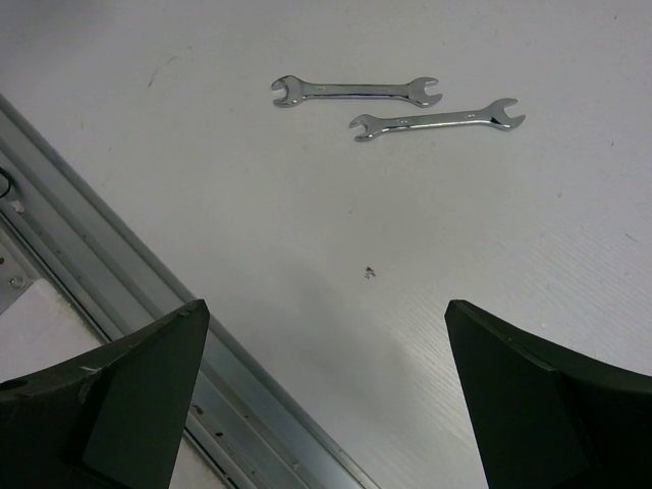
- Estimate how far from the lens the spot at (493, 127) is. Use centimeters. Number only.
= 35.1
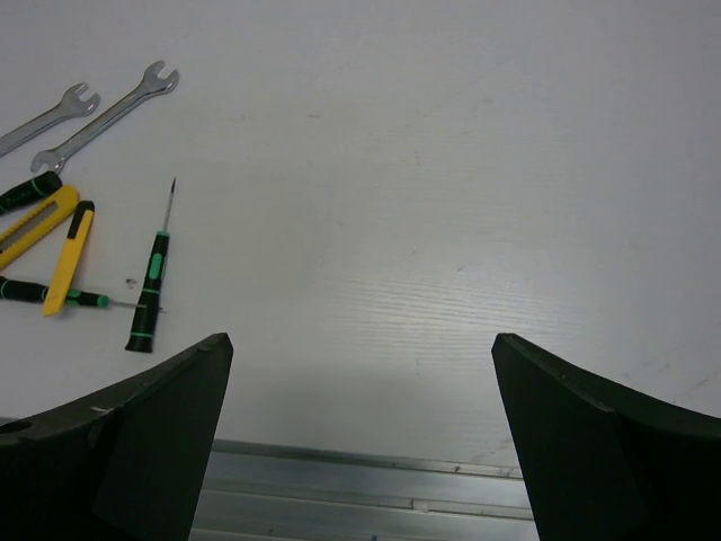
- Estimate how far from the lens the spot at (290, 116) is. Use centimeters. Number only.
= 38.3
